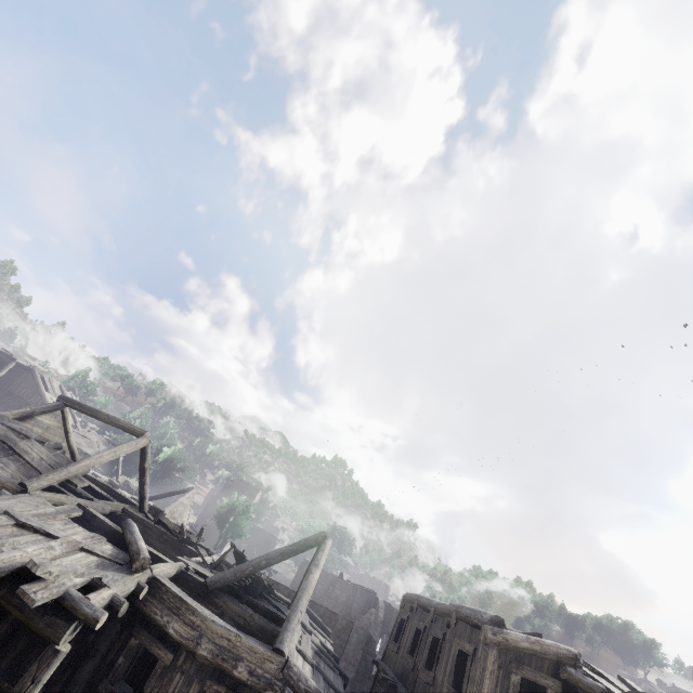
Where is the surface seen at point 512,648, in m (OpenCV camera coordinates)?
(4.35, 7.90, 9.08)

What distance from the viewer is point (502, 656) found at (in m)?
9.02

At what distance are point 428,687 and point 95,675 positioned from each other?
9.52m

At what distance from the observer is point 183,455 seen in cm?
4762

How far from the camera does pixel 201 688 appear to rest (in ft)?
28.7

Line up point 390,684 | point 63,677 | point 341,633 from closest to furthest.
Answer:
point 63,677
point 390,684
point 341,633

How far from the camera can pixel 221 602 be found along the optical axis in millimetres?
11617

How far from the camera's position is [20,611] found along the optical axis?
7.48 meters

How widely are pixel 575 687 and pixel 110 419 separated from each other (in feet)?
62.2

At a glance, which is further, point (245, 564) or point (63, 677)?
point (245, 564)

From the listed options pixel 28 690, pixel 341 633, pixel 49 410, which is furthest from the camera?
pixel 341 633

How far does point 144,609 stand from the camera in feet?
30.9

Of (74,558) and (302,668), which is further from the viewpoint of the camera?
(302,668)

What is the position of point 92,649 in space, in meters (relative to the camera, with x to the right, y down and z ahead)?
(-6.49, 7.74, 8.86)

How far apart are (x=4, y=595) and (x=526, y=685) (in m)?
13.6

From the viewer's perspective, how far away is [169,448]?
150 ft

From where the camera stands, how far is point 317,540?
14.0 metres

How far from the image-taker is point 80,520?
12.4 metres

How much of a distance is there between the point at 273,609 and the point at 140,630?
4.97 metres

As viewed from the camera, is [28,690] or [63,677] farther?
[63,677]

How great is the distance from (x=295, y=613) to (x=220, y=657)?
7.28 feet

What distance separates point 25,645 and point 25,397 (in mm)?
37198

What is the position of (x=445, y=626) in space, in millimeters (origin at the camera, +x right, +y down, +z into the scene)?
(3264, 9220, 11414)
